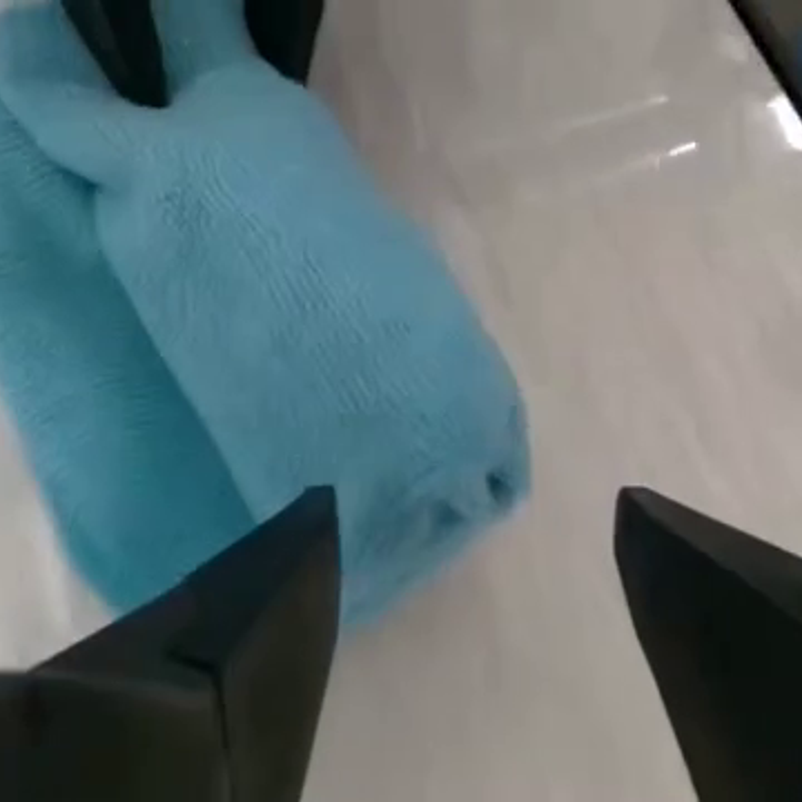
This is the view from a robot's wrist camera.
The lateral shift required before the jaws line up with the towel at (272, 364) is 36 mm left.
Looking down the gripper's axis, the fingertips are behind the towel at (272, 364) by 28 mm.
